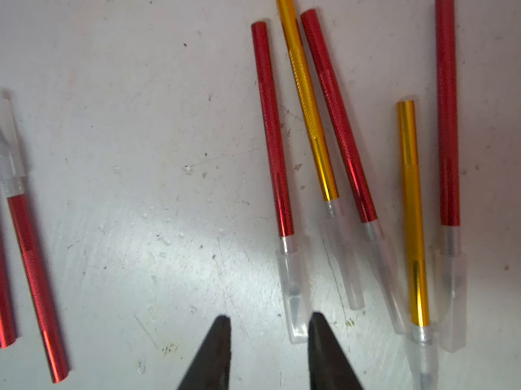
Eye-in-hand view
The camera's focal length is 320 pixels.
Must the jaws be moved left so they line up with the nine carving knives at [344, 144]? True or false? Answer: false
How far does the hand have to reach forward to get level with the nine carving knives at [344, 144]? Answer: ~0.071 meters
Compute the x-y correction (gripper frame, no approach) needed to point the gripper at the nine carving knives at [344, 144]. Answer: 0.033 meters to the right; 0.025 meters up
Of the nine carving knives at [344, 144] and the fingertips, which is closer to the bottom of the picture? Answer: the fingertips
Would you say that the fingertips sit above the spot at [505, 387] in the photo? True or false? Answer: true
